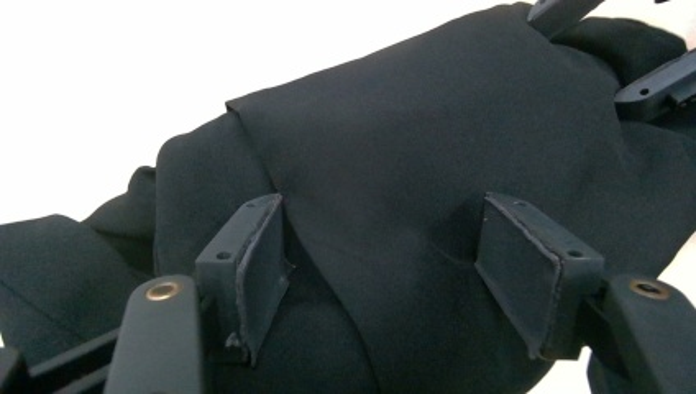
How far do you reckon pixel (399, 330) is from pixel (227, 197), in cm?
Around 7.2 centimeters.
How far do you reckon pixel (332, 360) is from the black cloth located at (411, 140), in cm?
Around 7.5 centimeters.
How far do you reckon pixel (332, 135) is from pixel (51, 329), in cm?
Around 9.7 centimeters.
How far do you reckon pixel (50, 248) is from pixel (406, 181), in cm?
Around 11.5 centimeters.
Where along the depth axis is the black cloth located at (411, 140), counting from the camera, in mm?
125 millimeters, roughly.
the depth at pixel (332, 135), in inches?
Estimated at 4.9 inches.
